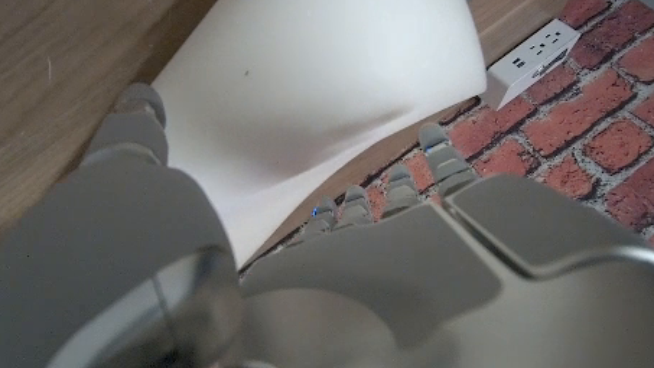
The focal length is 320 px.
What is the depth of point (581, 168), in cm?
49.9
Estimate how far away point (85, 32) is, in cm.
17.9
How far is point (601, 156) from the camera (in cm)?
49.8
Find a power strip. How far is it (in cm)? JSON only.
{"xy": [536, 48], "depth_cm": 50.2}
